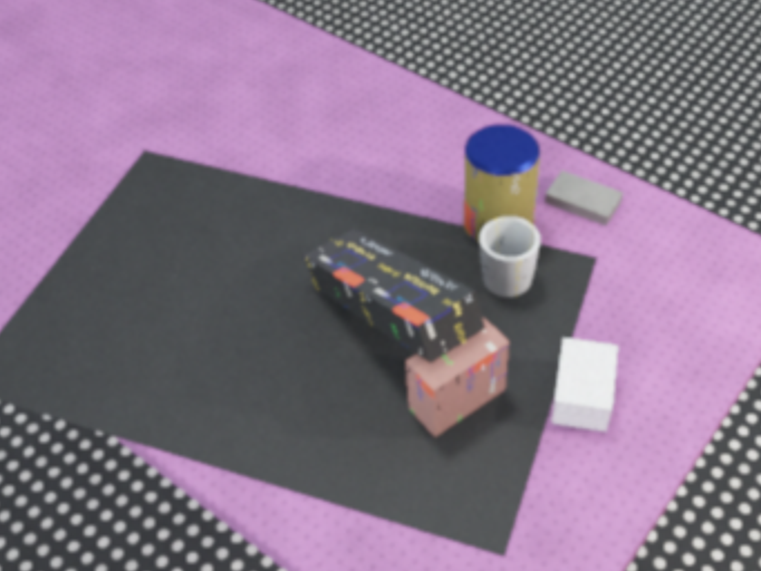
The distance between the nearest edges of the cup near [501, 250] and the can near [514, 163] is 1 centimeter.
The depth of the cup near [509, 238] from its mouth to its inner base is 5 centimeters.
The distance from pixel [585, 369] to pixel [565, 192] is 25 centimeters.
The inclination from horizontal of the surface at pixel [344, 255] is 23°.
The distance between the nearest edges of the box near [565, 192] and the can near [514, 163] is 2 centimeters.
